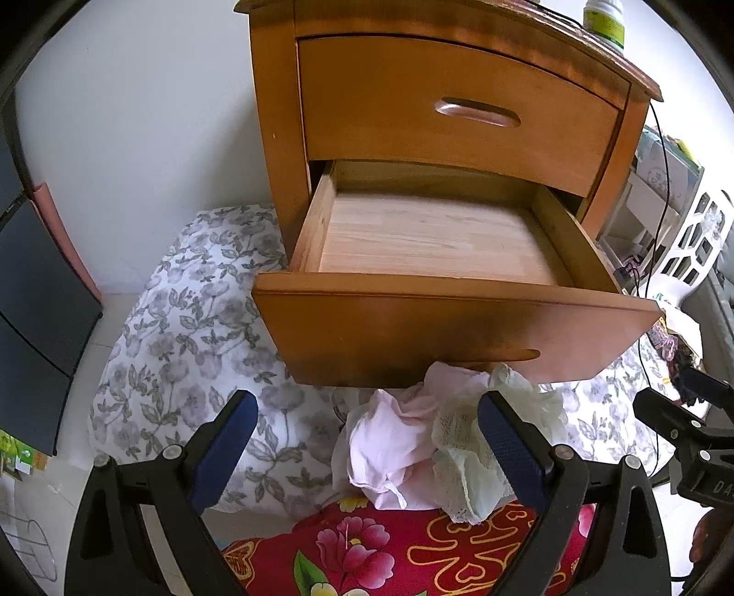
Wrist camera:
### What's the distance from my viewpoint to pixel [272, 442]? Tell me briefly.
About 35.7 centimetres from the camera.

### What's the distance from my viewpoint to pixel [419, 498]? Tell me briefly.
About 19.2 centimetres from the camera.

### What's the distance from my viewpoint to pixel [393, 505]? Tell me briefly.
About 19.7 centimetres from the camera.

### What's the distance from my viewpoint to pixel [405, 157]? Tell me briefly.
About 28.0 centimetres from the camera.

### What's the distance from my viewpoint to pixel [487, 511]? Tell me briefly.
About 15.2 centimetres from the camera.

